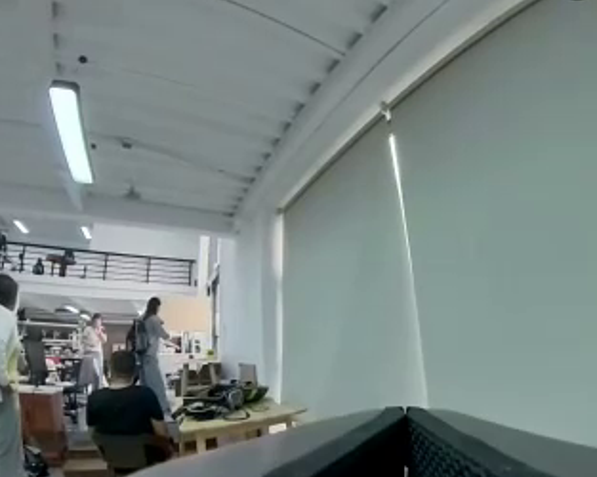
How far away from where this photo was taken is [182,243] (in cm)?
602.4

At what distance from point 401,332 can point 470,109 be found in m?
1.183

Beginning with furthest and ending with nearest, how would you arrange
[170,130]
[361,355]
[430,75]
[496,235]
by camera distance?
[170,130]
[361,355]
[430,75]
[496,235]

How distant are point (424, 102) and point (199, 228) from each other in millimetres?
3099

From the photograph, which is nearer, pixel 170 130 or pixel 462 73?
pixel 462 73

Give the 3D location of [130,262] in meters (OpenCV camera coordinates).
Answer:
(-3.220, 0.400, 5.570)

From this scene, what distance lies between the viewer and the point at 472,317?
39.85 inches

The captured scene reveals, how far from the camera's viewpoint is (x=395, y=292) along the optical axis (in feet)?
4.771

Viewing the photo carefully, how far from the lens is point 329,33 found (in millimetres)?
1584

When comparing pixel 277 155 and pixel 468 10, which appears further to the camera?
pixel 277 155

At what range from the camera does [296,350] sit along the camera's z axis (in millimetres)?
2450

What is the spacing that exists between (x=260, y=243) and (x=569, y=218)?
2.658 meters

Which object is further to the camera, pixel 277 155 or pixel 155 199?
pixel 155 199

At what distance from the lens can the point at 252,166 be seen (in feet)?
9.725

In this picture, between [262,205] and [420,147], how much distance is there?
2031 millimetres

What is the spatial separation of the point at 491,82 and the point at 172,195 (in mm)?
3342

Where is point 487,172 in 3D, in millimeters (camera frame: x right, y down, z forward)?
(774, -301, 1031)

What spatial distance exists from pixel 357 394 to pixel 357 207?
1212 mm

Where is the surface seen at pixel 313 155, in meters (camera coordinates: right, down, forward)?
(0.102, -0.657, 2.301)

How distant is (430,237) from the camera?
1281 mm

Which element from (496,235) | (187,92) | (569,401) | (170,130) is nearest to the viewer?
(569,401)

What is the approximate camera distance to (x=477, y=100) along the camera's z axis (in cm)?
110.6

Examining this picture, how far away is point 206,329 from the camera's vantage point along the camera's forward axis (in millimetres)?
5454
